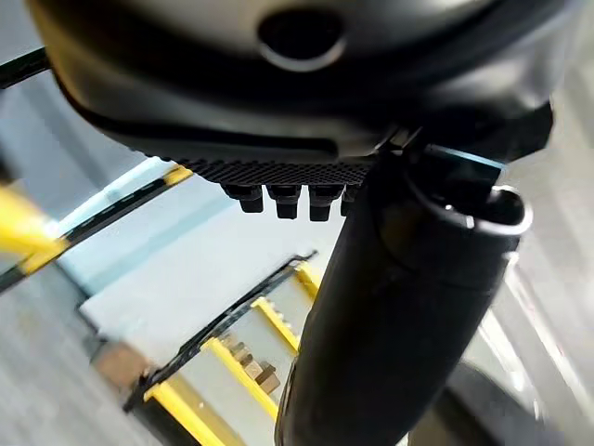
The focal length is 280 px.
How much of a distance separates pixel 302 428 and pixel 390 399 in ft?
0.12

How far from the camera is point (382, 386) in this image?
78 millimetres

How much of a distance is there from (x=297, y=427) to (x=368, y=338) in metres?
0.05

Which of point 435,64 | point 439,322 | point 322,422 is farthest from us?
point 322,422

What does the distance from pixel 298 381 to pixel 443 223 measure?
70 mm

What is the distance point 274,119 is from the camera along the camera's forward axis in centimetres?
5.7

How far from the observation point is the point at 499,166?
0.06 metres

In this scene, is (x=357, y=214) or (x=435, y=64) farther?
(x=357, y=214)

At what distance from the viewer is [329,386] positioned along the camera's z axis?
8.4 centimetres

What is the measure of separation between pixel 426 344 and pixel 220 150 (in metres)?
0.07

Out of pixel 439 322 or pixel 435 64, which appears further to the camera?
pixel 439 322

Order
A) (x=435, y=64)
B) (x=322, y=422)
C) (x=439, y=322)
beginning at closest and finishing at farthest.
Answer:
1. (x=435, y=64)
2. (x=439, y=322)
3. (x=322, y=422)

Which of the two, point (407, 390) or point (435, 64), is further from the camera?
point (407, 390)

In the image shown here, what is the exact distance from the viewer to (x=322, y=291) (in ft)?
0.29

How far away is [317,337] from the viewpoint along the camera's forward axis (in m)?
0.09

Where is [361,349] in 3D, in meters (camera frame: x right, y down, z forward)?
(0.014, 0.031, 0.076)

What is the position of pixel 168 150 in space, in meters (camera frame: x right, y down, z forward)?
(-0.032, -0.019, 0.063)

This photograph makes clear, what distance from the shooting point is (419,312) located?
0.227 feet

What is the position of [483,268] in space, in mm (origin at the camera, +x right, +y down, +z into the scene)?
(39, 8, 65)

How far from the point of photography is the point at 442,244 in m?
0.06

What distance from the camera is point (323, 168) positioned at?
0.249 ft

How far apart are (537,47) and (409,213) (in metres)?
0.04

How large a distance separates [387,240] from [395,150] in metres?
0.02
